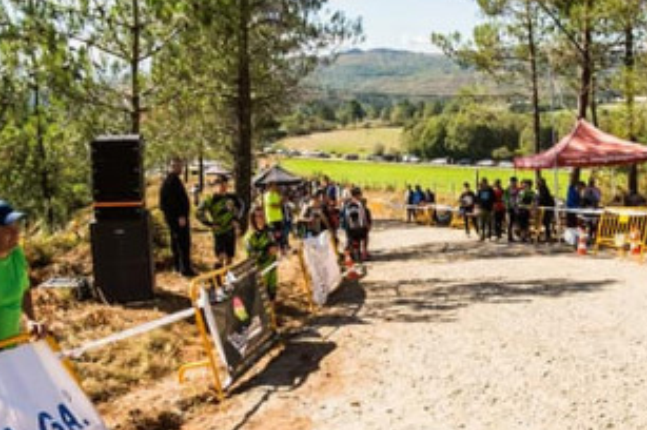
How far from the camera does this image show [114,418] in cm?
712

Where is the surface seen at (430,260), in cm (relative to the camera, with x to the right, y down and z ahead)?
(232, 96, 1719)

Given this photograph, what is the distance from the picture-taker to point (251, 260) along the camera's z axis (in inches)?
371

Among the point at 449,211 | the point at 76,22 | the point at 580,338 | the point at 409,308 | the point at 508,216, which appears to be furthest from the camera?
the point at 449,211

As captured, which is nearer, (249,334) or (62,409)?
(62,409)

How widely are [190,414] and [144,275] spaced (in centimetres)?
410

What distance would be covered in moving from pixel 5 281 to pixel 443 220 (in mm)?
31976

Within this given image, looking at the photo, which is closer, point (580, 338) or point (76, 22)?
point (580, 338)

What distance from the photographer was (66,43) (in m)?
16.0

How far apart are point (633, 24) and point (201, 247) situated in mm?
13457

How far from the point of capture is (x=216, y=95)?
73.6ft

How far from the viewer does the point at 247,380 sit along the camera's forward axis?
321 inches

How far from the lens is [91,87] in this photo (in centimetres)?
1720

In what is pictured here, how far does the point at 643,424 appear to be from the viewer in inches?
222

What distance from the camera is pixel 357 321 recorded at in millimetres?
10471

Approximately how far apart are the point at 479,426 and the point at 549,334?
303cm

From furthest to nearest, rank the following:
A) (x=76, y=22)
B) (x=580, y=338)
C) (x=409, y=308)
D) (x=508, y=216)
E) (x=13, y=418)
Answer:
(x=508, y=216) > (x=76, y=22) > (x=409, y=308) > (x=580, y=338) > (x=13, y=418)

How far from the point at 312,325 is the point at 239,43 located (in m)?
12.9

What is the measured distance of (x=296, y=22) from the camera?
78.0ft

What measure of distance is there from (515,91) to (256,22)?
14881 millimetres

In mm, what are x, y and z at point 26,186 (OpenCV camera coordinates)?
(-13333, -1272, 40083)

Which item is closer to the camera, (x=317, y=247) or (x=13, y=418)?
(x=13, y=418)

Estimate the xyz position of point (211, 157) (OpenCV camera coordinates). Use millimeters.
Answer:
(-4979, -2673, 39344)
